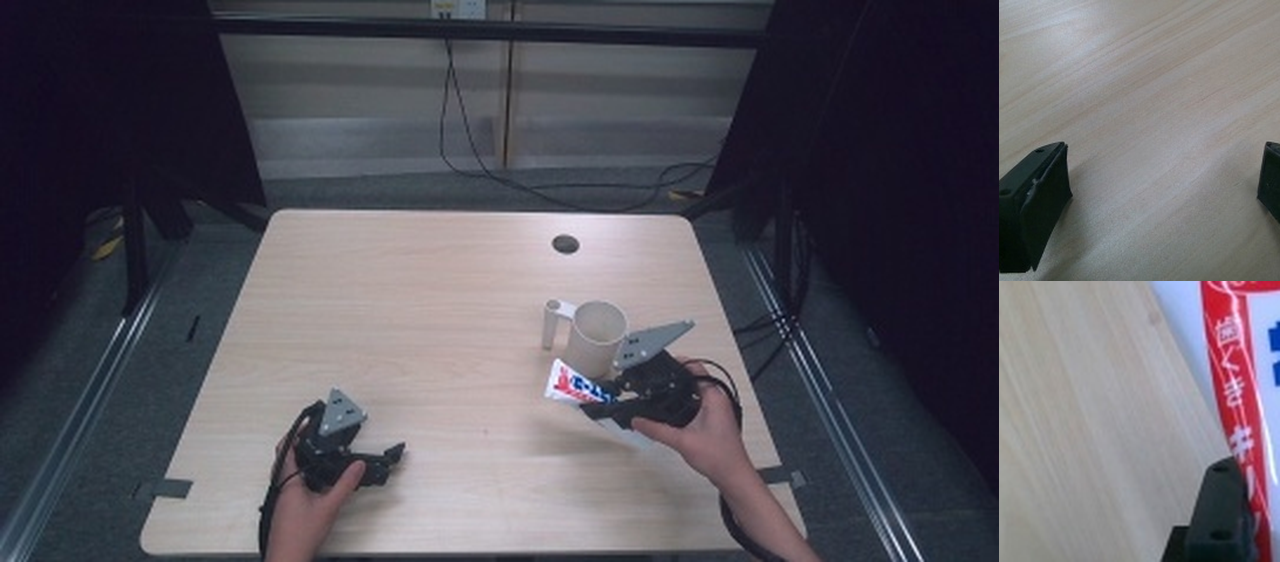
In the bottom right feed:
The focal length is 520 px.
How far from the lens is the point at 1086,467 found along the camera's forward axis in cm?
20.8

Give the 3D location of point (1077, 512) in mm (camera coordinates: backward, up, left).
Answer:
(-200, -34, 22)

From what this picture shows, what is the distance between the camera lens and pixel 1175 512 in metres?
0.189

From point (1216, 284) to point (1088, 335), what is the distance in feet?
0.533

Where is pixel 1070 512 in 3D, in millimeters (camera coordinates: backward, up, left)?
(-201, -34, 24)

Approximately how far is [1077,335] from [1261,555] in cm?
17.6

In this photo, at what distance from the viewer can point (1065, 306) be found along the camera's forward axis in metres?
0.255

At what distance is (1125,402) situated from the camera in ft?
0.714

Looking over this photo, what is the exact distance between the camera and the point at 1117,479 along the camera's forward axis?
0.202m

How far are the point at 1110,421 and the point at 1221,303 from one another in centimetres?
13.5

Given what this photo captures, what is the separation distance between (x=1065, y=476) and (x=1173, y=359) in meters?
0.065

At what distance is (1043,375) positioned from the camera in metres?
0.235

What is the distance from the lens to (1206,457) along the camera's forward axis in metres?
0.197

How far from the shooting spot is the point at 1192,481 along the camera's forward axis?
193mm

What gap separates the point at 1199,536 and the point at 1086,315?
186 mm

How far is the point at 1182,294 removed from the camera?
8.6 centimetres

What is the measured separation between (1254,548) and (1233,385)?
2.7 cm

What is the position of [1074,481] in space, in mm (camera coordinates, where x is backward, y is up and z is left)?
(-206, -23, 23)
